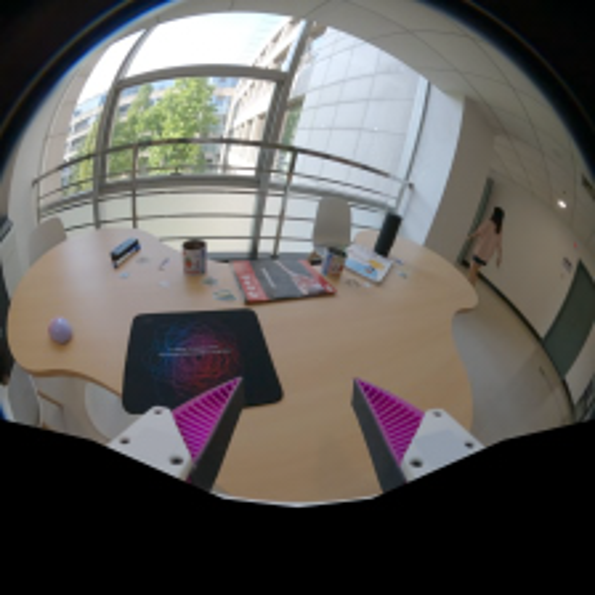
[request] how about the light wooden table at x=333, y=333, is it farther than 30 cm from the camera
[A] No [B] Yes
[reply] B
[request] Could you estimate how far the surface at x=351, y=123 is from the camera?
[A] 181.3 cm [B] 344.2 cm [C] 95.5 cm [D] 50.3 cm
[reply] A
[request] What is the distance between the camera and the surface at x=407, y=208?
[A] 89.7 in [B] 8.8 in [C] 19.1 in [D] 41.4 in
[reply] A
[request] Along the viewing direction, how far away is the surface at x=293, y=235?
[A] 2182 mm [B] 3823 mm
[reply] A
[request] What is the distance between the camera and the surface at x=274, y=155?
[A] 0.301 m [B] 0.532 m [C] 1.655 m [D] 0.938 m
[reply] C
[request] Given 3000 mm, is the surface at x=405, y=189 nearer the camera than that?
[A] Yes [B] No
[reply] A
